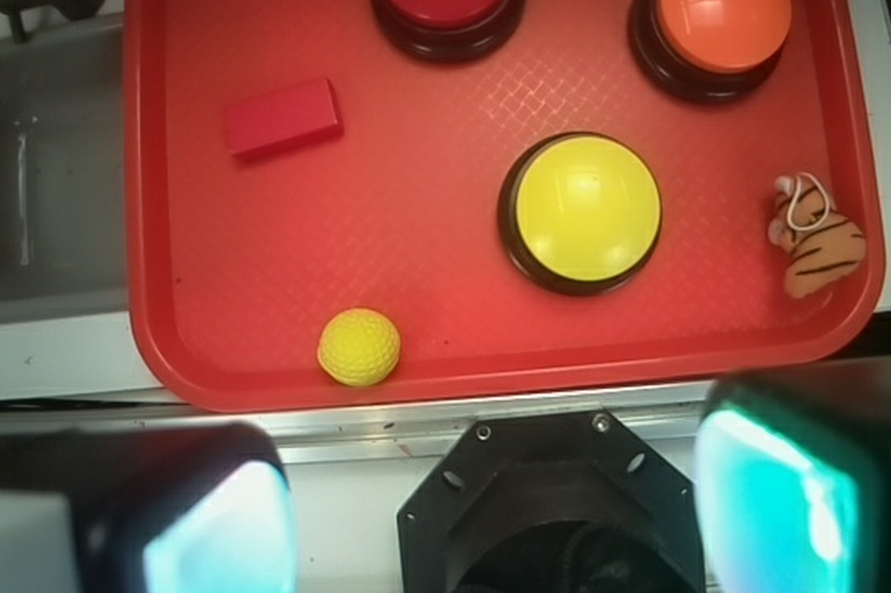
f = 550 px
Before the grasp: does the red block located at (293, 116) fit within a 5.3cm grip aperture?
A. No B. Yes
B
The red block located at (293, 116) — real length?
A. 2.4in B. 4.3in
A
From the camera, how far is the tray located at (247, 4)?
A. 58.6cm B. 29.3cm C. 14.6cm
B
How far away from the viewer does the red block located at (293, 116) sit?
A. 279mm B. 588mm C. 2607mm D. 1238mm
A
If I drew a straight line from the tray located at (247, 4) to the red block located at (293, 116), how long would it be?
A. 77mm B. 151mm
A
